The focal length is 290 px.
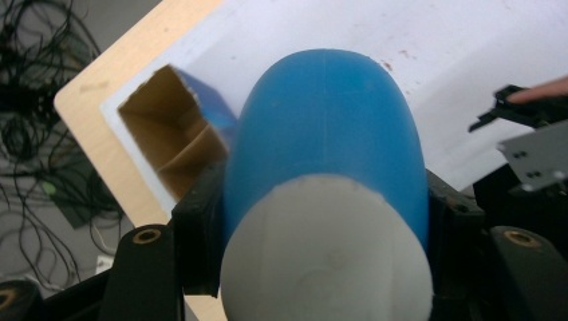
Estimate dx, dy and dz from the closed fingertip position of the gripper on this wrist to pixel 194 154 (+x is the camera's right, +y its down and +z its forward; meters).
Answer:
(-0.137, -0.017, 0.300)

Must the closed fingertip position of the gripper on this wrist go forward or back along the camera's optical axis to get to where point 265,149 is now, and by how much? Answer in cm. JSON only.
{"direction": "back", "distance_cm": 4.3}

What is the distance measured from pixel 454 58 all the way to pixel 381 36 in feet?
0.403

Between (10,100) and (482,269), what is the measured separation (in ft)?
6.060

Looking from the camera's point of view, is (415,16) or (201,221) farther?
(415,16)

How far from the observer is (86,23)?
1277mm

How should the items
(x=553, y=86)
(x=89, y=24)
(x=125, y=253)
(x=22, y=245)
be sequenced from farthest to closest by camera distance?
1. (x=22, y=245)
2. (x=89, y=24)
3. (x=553, y=86)
4. (x=125, y=253)

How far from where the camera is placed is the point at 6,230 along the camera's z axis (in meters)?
1.422

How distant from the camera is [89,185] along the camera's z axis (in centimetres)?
128.6

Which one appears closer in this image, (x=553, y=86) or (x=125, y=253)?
(x=125, y=253)

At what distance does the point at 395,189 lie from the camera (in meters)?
0.068

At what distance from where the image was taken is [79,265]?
1.365 metres

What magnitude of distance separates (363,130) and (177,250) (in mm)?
52

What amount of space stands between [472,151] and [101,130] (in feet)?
2.260

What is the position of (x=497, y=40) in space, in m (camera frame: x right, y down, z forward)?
(0.338, -0.191, 0.457)

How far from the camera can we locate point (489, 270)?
66mm

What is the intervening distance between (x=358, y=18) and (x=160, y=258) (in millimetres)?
519

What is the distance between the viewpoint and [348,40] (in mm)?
490

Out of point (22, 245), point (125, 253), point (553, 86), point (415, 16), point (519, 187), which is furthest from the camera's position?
point (22, 245)

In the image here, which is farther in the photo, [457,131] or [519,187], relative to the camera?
[457,131]

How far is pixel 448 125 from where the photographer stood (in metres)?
0.477

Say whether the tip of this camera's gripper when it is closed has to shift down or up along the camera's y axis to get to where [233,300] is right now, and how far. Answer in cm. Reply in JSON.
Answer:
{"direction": "down", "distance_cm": 2.1}

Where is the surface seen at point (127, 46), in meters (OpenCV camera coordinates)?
(-0.304, -0.224, 0.562)

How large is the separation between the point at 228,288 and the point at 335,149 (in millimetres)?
38

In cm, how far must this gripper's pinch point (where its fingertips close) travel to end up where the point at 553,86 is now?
30.4

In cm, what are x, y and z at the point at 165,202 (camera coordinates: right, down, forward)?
(-22.9, 8.1, 56.0)

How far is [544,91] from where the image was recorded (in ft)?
0.914
